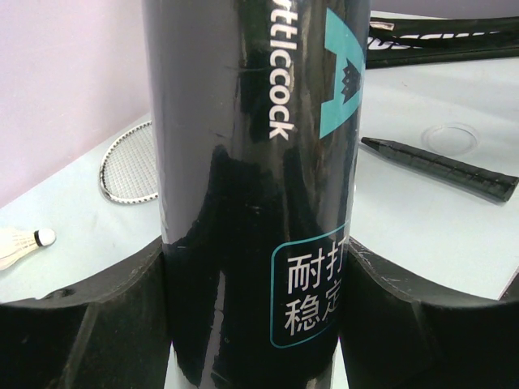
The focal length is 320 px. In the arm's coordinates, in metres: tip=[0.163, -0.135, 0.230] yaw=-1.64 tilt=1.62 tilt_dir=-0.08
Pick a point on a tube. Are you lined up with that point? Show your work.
Tube: at (256, 80)
Spot straight below the gripper: (258, 234)
Gap right in the image ≈ 0.021 m
Gap up in the image ≈ -0.021 m (measured in the arm's xy plane; from this camera angle, the point appears above the landing spot)
Image right, in the arm's axes = (cos(yaw), sin(yaw)) = (cos(-1.64), sin(-1.64)) = (-0.069, -0.998)
Image up, in the arm's axes = (-sin(yaw), cos(yaw)) = (0.998, -0.069)
Move = gap right × image right + gap up × image up = 0.021 × (-0.069, -0.998) + (-0.021) × (0.998, -0.069) = (-0.022, -0.020) m
New position = tip + move = (0.163, -0.135) + (-0.022, -0.020) = (0.141, -0.155) m
Length of the move = √((-0.022)² + (-0.020)²) = 0.030 m
Lined up (within 0.02 m)? 0.030 ≥ 0.02, so no
